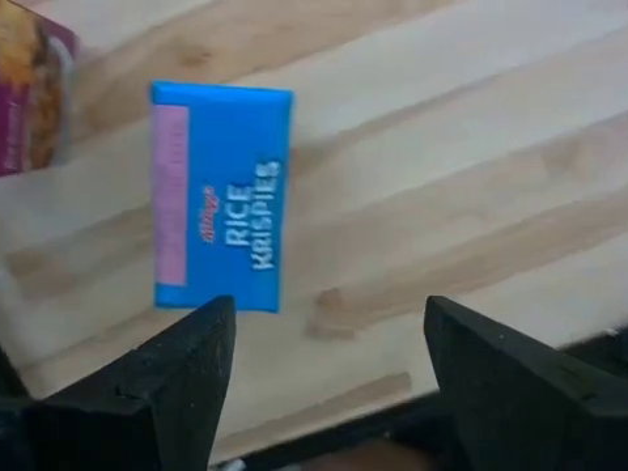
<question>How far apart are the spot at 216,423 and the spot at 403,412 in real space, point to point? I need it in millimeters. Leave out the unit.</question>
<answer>242</answer>
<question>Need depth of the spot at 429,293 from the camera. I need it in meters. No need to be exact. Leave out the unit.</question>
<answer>0.28</answer>
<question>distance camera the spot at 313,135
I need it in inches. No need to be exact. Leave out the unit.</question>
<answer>10</answer>
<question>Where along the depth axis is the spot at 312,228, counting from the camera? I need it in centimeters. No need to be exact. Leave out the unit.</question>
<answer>26</answer>
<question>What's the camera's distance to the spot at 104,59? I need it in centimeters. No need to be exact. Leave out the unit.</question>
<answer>22</answer>
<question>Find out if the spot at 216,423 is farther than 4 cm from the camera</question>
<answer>yep</answer>
